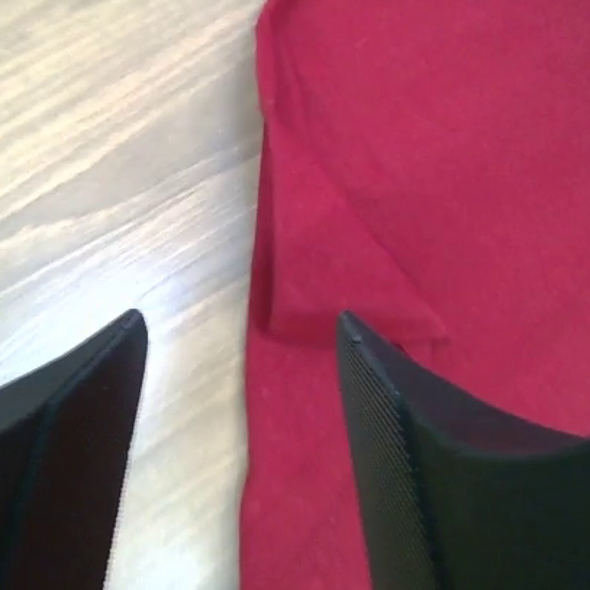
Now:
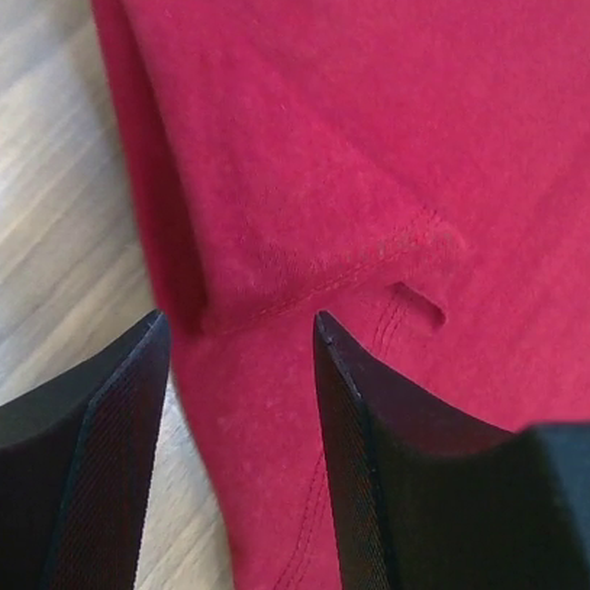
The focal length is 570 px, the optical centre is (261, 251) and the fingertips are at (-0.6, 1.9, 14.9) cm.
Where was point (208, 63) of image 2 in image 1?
[303, 181]
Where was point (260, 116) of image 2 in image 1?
[327, 216]
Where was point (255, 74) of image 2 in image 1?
[330, 197]
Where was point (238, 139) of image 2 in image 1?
[309, 224]
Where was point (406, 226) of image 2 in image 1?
[401, 303]
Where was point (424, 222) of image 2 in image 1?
[415, 305]
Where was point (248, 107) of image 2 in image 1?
[321, 210]
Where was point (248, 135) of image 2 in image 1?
[317, 223]
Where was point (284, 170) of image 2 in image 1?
[333, 247]
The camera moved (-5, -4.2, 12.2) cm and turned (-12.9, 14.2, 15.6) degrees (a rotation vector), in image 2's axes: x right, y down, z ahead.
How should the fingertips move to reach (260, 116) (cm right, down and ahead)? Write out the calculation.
Same point in image 1: (327, 216)
Lens distortion: small
With the camera's turn undone = (327, 216) rotated by (12.9, -14.2, -15.6) degrees = (155, 86)
Parallax in x = 155 - 260 = -105 px
Pixels from centre = 155 - 261 = -106 px
Depth = (focal length * move right - pixels from centre * move ahead) / parallax = (570 * (-5) - (-106) * 12.2) / (-105) = (-2850 - (-1293.2)) / (-105) = -1556.8 / (-105) = 14.8 cm
Right of the camera = (x - centre x) * depth / focal length = (260 - 261) * 14.8 / 570 = 0.0 cm
Down from the camera = (y - centre y) * depth / focal length = (116 - 251) * 14.8 / 570 = -3.5 cm
From the fingertips = (right, down, depth) - fingertips = (0.0, -3.5, 14.8) - (-0.6, 1.9, 14.9) = (0.6, -5.4, -0.1) cm
Between the fingers? no
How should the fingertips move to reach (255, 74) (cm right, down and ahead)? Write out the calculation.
Same point in image 1: (330, 197)
Lens distortion: small
With the camera's turn undone = (330, 197) rotated by (12.9, -14.2, -15.6) degrees = (153, 65)
Parallax in x = 153 - 255 = -102 px
Pixels from centre = 153 - 261 = -108 px
Depth = (focal length * move right - pixels from centre * move ahead) / parallax = (570 * (-5) - (-108) * 12.2) / (-102) = (-2850 - (-1317.6)) / (-102) = -1532.4 / (-102) = 15.0 cm
Right of the camera = (x - centre x) * depth / focal length = (255 - 261) * 15.0 / 570 = -0.2 cm
Down from the camera = (y - centre y) * depth / focal length = (74 - 251) * 15.0 / 570 = -4.7 cm
From the fingertips = (right, down, depth) - fingertips = (-0.2, -4.7, 15.0) - (-0.6, 1.9, 14.9) = (0.4, -6.6, 0.1) cm
Between the fingers? no
